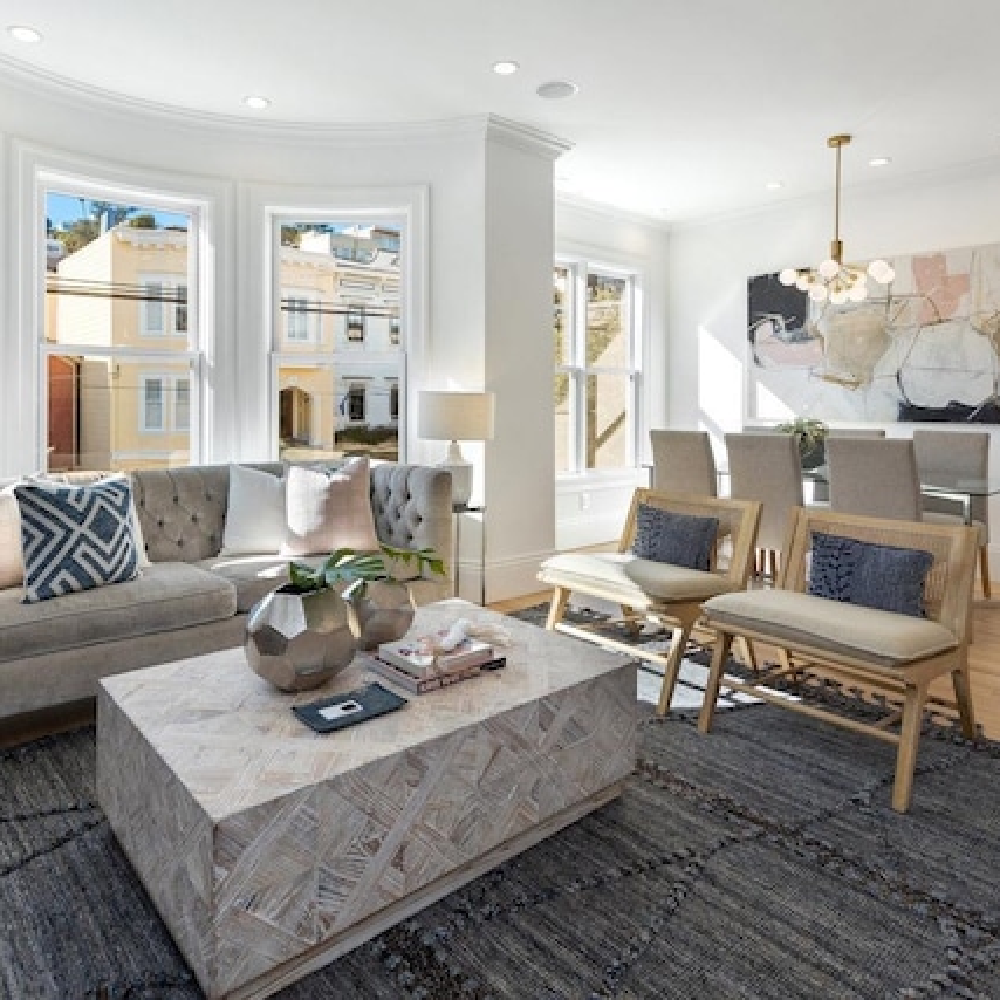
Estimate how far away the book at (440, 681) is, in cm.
206.8
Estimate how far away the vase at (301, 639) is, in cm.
196.0
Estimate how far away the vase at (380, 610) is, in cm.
229.7
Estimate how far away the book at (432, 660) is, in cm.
212.1
